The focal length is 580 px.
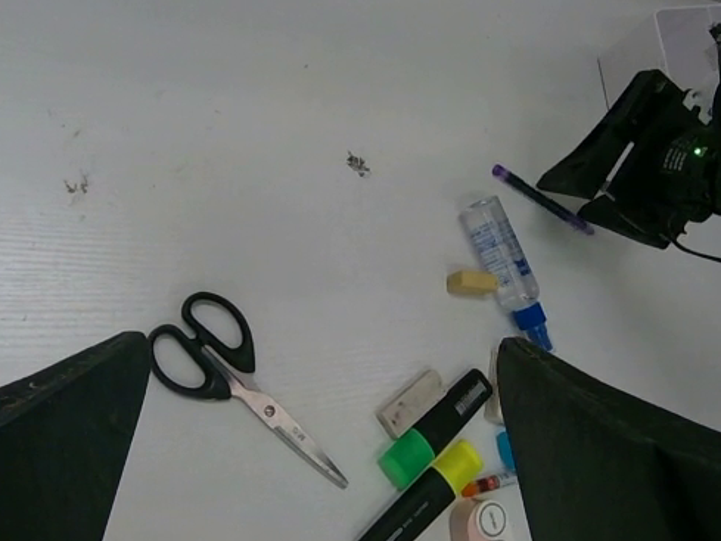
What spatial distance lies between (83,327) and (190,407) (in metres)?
0.08

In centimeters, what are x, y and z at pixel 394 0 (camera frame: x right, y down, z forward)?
(2.9, -23.5, 50.5)

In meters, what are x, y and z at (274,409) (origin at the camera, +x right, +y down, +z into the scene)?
(-0.054, 0.088, 0.361)

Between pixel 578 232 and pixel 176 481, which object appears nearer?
pixel 176 481

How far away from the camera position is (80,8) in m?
0.38

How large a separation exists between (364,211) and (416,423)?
0.16 m

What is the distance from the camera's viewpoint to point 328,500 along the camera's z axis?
36.3 centimetres

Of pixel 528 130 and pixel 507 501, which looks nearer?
pixel 507 501

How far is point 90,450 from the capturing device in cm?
11.5

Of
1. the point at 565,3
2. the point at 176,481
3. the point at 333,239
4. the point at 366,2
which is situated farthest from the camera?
the point at 565,3

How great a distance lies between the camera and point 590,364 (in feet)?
1.60

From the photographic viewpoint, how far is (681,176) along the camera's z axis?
15.48 inches

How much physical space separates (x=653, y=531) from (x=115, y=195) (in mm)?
352

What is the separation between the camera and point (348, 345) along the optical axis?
398mm

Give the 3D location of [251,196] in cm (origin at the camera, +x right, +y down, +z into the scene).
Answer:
(-7.6, -5.1, 39.8)

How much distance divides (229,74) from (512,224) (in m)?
0.26

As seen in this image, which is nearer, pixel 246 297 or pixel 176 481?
pixel 176 481

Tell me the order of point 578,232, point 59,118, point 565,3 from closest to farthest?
point 59,118 → point 578,232 → point 565,3

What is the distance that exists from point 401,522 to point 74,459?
0.979ft

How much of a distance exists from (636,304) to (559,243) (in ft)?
0.32

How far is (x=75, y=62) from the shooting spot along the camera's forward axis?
1.215 ft

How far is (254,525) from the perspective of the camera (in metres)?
0.34

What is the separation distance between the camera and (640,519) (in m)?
0.08
